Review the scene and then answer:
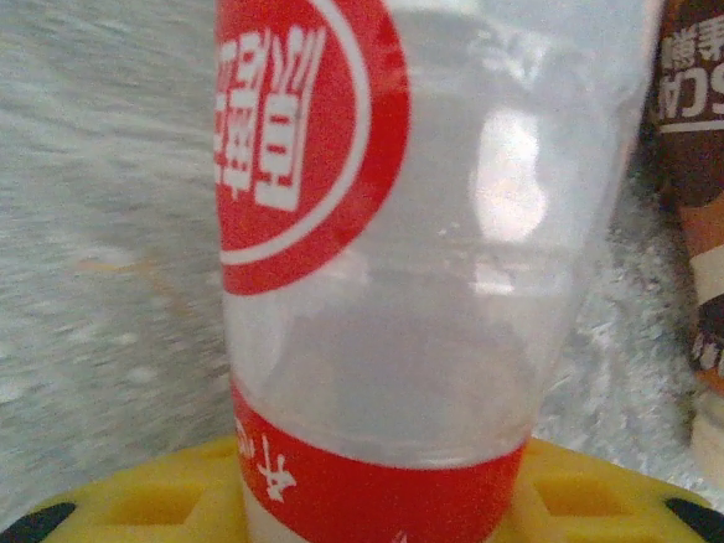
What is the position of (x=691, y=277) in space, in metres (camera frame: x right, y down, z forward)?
(0.089, 0.002, 0.132)

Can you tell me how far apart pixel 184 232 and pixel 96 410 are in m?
0.037

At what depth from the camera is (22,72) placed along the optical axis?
83mm

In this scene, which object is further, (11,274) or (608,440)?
(608,440)

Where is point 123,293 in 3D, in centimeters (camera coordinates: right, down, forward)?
(-4.5, 0.4, 9.0)

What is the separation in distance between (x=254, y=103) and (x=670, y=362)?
133 millimetres

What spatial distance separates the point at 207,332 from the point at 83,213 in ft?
0.102

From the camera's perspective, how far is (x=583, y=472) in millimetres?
70

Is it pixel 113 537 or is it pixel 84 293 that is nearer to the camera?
pixel 113 537

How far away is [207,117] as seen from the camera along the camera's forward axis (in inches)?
3.63

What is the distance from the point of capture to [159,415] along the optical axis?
0.306ft

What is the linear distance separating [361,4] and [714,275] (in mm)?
106

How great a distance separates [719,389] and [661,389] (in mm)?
19

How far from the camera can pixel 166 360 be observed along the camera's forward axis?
0.305 feet

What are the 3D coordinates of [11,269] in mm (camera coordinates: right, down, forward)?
(-62, 0, 84)

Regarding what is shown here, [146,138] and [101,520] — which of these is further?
[146,138]

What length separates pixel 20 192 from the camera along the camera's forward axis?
8.4 centimetres

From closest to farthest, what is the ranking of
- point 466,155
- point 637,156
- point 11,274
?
point 466,155 → point 11,274 → point 637,156

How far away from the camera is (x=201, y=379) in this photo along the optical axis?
95 mm

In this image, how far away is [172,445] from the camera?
0.095 meters

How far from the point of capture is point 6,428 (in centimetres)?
8.6

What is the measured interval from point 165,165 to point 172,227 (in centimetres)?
1.2

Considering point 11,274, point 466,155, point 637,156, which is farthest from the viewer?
point 637,156
